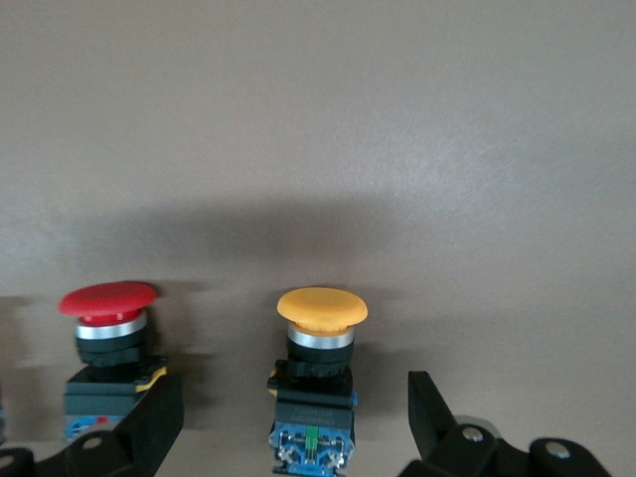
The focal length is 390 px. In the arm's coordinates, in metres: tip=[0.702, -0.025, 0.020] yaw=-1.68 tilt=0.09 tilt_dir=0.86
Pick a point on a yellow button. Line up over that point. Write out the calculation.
Yellow button: pixel (320, 370)
Going straight down, the gripper lands at: (295, 377)
Gap right in the image ≈ 0.011 m
Gap up in the image ≈ 0.003 m
Image right, in the arm's axes = (cos(yaw), sin(yaw)) = (cos(-1.68), sin(-1.68)) = (-0.109, -0.994)
Image up, in the arm's axes = (-sin(yaw), cos(yaw)) = (0.994, -0.109)
Move = gap right × image right + gap up × image up = 0.011 × (-0.109, -0.994) + 0.003 × (0.994, -0.109) = (0.002, -0.011) m
Goal = tip + move = (0.702, -0.025) + (0.002, -0.011) = (0.704, -0.036) m
Distance to move = √(0.002² + (-0.011)²) = 0.011 m
Lined up to begin with (within 0.02 m)? 0.011 < 0.02, so yes
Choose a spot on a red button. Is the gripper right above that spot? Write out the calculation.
Red button: pixel (108, 349)
Going straight down, the gripper lands at: (295, 377)
Gap right in the image ≈ -0.083 m
Gap up in the image ≈ 0.012 m
Image right, in the arm's axes = (cos(yaw), sin(yaw)) = (cos(-1.68), sin(-1.68)) = (-0.109, -0.994)
Image up, in the arm's axes = (-sin(yaw), cos(yaw)) = (0.994, -0.109)
Move = gap right × image right + gap up × image up = -0.083 × (-0.109, -0.994) + 0.012 × (0.994, -0.109) = (0.021, 0.081) m
Goal = tip + move = (0.702, -0.025) + (0.021, 0.081) = (0.723, 0.056) m
Distance to move = √(0.021² + 0.081²) = 0.084 m
Lined up (within 0.02 m)? 0.084 ≥ 0.02, so no
